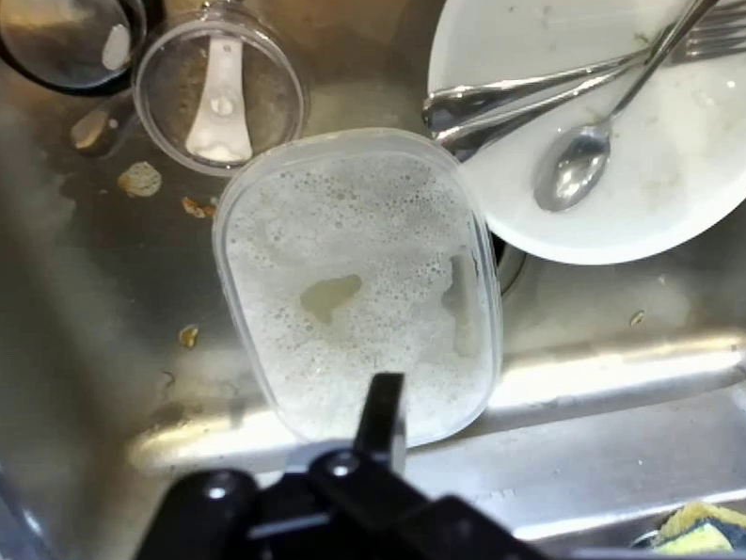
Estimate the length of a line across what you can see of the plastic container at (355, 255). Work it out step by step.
Physical size: about 15.3 cm
Edge pixels: (234, 319), (493, 262)
Apparent size = sqrt((493 - 234)^2 + (319 - 262)^2) = 265 px
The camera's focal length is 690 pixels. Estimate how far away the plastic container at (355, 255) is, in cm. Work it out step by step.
Depth = focal length * physical size / apparent size = 690 * 15.3 / 265 = 39.8 cm
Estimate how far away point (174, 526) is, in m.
0.098
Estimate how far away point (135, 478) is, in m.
0.458
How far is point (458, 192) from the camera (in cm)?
37.8
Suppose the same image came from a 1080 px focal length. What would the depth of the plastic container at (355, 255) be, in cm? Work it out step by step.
Depth = focal length * physical size / apparent size = 1080 * 15.3 / 265 = 62.4 cm
